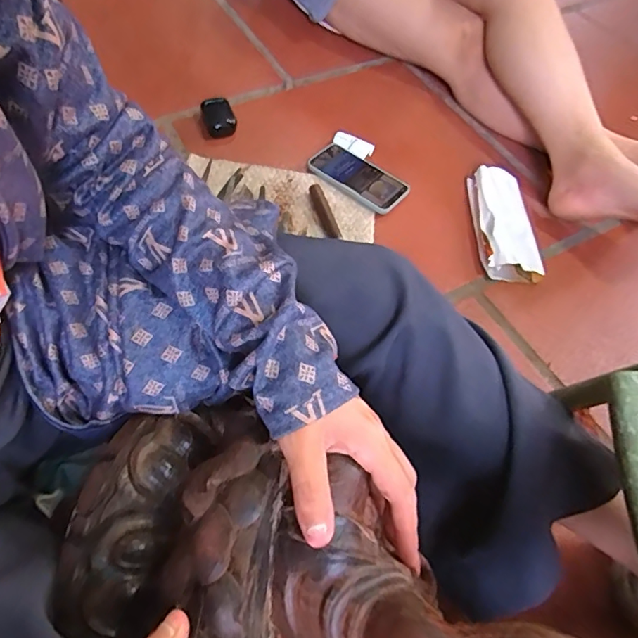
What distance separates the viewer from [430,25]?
85.2 centimetres

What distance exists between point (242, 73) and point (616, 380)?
821 mm

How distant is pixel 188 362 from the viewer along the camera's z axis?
0.338 m

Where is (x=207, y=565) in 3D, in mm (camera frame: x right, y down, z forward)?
(-61, 130, 270)

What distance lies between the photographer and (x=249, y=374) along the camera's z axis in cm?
32.0

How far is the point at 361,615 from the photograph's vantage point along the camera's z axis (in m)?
0.273

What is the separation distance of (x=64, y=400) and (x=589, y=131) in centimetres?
77.5

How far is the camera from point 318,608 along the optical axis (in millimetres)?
282

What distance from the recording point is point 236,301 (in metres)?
0.316

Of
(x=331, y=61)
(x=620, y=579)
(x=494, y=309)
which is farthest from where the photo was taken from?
(x=331, y=61)

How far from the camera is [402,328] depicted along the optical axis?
396 mm

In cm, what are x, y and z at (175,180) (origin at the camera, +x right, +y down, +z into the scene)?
(-10.4, -10.0, 33.4)

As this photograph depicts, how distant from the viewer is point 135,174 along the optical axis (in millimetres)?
328

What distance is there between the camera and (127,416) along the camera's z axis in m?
0.353

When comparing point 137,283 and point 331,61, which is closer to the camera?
point 137,283

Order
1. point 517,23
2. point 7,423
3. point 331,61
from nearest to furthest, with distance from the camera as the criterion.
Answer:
point 7,423, point 517,23, point 331,61

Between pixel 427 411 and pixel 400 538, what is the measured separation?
132 millimetres

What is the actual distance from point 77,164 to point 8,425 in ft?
0.597

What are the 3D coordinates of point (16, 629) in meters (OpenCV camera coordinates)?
(-0.160, 0.162, 0.257)

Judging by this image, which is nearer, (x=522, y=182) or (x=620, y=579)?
(x=620, y=579)

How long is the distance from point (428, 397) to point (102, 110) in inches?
12.79

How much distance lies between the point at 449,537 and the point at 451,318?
7.96 inches

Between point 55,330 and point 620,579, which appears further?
point 620,579
